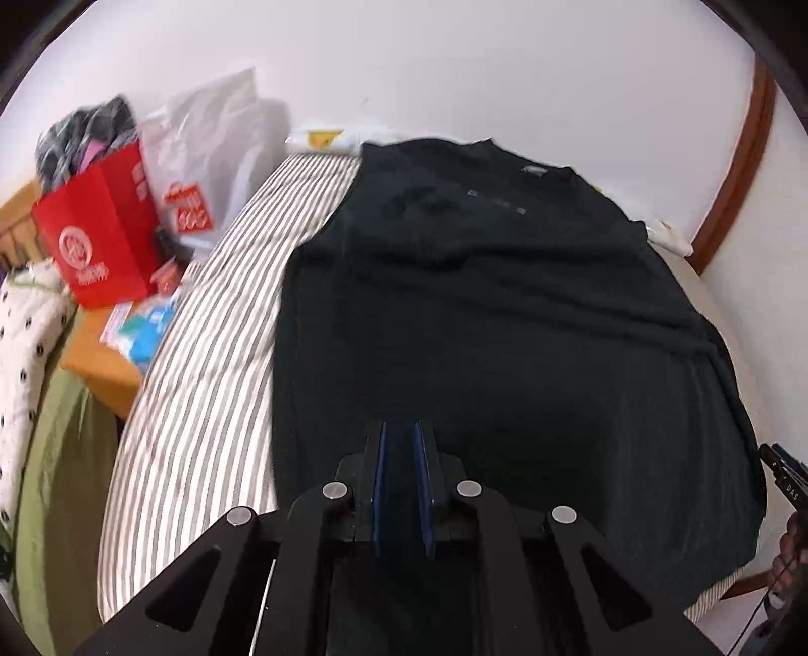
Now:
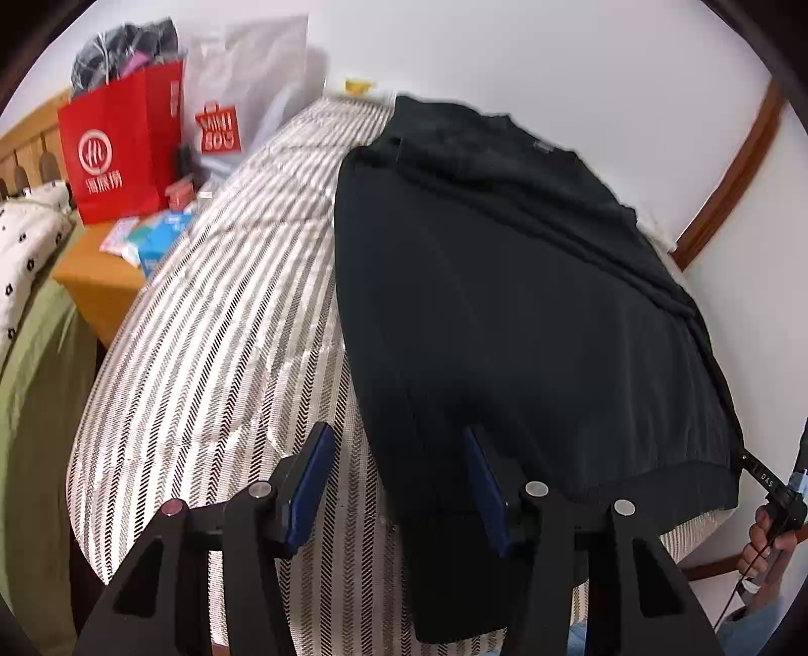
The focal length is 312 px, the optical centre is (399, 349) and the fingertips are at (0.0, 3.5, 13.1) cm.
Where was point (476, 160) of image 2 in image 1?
[438, 236]
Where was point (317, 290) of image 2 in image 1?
[257, 465]
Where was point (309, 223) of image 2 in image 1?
[251, 368]
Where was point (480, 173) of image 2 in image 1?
[445, 252]
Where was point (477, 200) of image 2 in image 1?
[447, 284]
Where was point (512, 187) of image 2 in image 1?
[487, 255]
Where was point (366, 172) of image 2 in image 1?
[313, 276]
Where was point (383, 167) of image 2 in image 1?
[331, 266]
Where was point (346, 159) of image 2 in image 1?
[289, 263]
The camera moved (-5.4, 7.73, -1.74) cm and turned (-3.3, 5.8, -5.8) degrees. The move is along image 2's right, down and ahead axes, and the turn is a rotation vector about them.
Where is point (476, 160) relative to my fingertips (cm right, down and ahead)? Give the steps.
Match in image 1: (438, 236)
Lens distortion: too large to triangulate
Estimated depth: about 24.6 cm
Right of the camera: about 7.2 cm
Down from the camera: about -17.6 cm
From the fingertips = (right, down, depth) - fingertips = (7.2, -17.6, 24.6) - (0.0, 3.5, 13.1) = (7.2, -21.1, 11.5) cm
Would closing now pinch that exact spot? no
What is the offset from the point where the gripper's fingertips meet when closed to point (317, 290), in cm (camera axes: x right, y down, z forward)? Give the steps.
Match in image 1: (257, 465)
Lens distortion: too large to triangulate
Estimated depth: about 16.3 cm
Right of the camera: about -4.4 cm
Down from the camera: about -3.2 cm
From the fingertips = (right, down, depth) - fingertips = (-4.4, -3.2, 16.3) - (0.0, 3.5, 13.1) = (-4.4, -6.7, 3.2) cm
Would closing now pinch that exact spot? no
